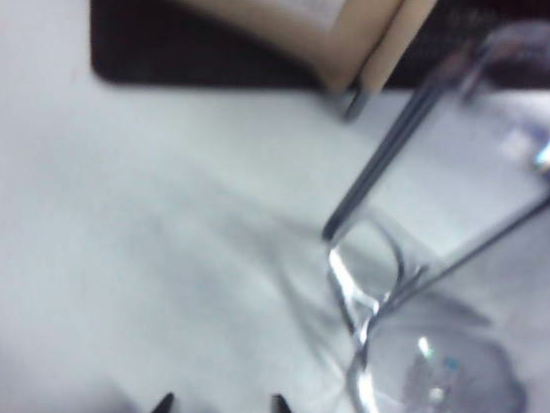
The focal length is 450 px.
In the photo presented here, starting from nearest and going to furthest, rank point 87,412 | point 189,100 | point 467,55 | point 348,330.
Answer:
point 87,412 → point 348,330 → point 189,100 → point 467,55

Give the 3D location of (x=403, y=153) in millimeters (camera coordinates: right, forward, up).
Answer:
(49, 175, 20)

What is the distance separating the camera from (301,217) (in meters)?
0.154

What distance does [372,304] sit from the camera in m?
0.147

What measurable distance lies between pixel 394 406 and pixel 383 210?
0.065 m

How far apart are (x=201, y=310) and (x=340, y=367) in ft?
0.150

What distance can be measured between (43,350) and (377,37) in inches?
5.48

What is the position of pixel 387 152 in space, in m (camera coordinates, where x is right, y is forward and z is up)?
(0.043, 0.174, 0.021)

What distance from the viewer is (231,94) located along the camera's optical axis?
0.549 ft

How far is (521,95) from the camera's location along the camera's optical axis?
0.672 feet

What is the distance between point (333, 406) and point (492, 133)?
130 mm

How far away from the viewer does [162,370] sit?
0.124 meters

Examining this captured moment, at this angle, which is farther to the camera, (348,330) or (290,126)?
(290,126)

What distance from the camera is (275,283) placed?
0.465 ft

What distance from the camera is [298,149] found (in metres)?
0.165

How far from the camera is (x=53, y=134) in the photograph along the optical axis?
145 millimetres

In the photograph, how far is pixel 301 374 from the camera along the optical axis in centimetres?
13.3

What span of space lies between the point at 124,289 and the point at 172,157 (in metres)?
0.047

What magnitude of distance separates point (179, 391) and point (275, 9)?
125 millimetres

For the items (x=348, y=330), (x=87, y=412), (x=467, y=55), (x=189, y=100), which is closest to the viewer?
(x=87, y=412)

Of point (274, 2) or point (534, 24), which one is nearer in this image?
point (274, 2)

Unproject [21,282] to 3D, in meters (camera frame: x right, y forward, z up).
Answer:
(-0.070, 0.125, -0.021)
